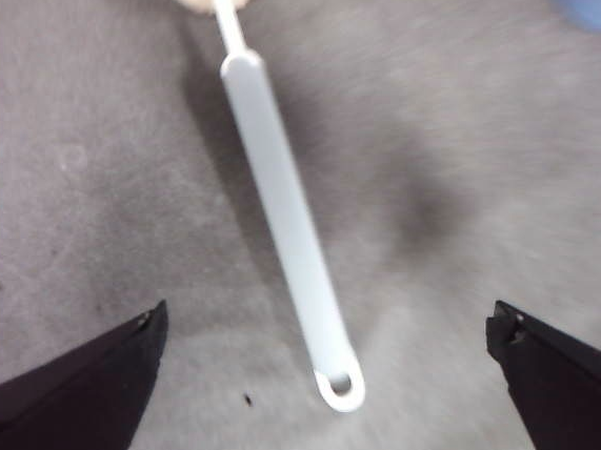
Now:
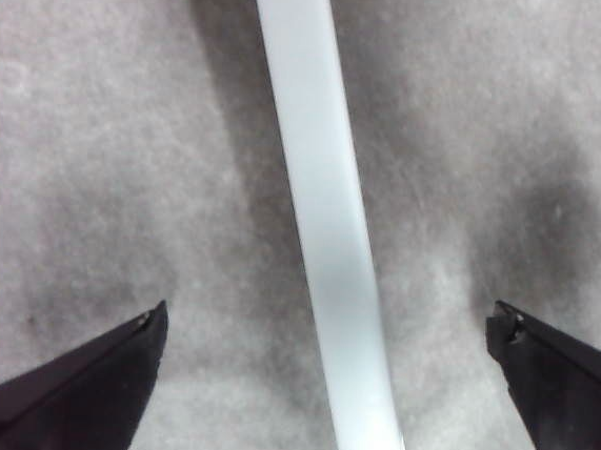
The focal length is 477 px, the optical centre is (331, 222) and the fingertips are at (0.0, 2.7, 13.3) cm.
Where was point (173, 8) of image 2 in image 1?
[174, 102]
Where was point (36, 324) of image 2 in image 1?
[101, 310]
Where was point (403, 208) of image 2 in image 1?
[334, 205]
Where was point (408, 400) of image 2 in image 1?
[354, 325]
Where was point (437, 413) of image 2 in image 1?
[374, 332]
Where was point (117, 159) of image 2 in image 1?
[147, 197]
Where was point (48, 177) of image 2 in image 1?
[103, 213]
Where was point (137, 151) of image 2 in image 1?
[160, 191]
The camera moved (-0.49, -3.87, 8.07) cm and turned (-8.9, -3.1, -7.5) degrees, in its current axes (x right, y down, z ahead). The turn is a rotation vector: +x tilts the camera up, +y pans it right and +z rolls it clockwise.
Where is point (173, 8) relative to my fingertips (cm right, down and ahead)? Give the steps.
Match in image 1: (174, 102)
Lens distortion: small
With the camera's turn undone = (174, 102) rotated by (8.9, 3.1, 7.5) degrees = (217, 3)
Disparity in x = 217 - 173 = 44 px
Pixels from centre = 217 - 331 = -114 px
Depth = (focal length × move right - pixels from centre × move ahead) / disparity = (477 × (-0.49) - (-114) × 8.07) / 44 = (-233.73 - (-919.98)) / 44 = 686.25 / 44 = 15.6 cm
Right of the camera = (x - centre x) × depth / focal length = (173 - 331) × 15.6 / 477 = -5.2 cm
Down from the camera = (y - centre y) × depth / focal length = (8 - 222) × 15.6 / 477 = -7.0 cm
Offset = (right, down, depth) - fingertips = (-5.2, -7.0, 15.6) - (0.0, 2.7, 13.3) = (-5.2, -9.7, 2.3) cm
Would the fingertips close on that exact spot? no
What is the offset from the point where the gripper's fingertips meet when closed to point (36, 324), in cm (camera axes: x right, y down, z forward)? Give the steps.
Match in image 1: (101, 310)
Lens distortion: small
With the camera's turn undone = (101, 310) rotated by (8.9, 3.1, 7.5) degrees = (130, 206)
Disparity in y = 206 - 324 = -118 px
Pixels from centre = 206 - 222 = -16 px
Depth = (focal length × move down - pixels from centre × move ahead) / disparity = (477 × (-3.87) - (-16) × 8.07) / (-118) = (-1845.99 - (-129.12)) / (-118) = -1716.87 / (-118) = 14.5 cm
Right of the camera = (x - centre x) × depth / focal length = (36 - 331) × 14.5 / 477 = -9.0 cm
Down from the camera = (y - centre y) × depth / focal length = (324 - 222) × 14.5 / 477 = 3.1 cm
Offset = (right, down, depth) - fingertips = (-9.0, 3.1, 14.5) - (0.0, 2.7, 13.3) = (-9.0, 0.4, 1.2) cm
Would the fingertips close on that exact spot? no
